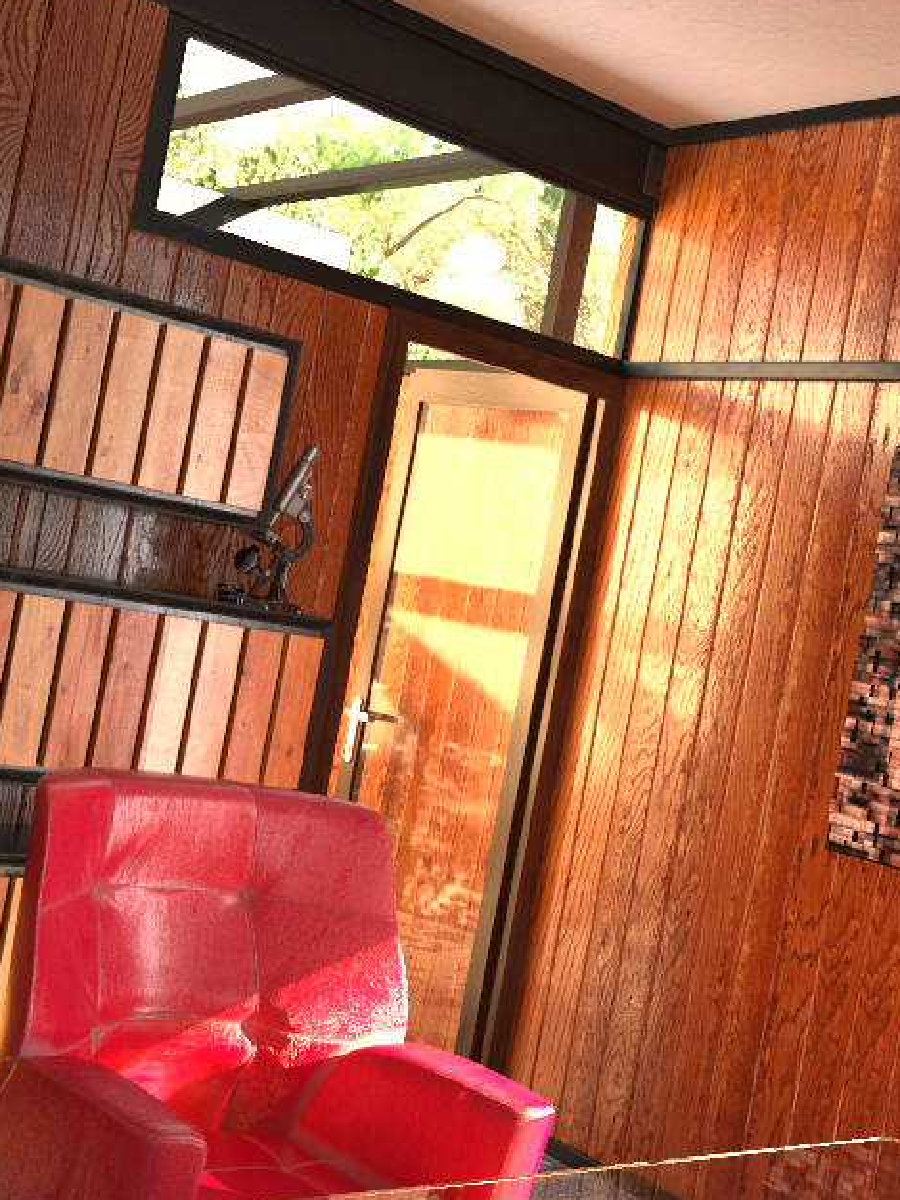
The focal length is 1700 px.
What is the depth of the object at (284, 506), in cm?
350.9
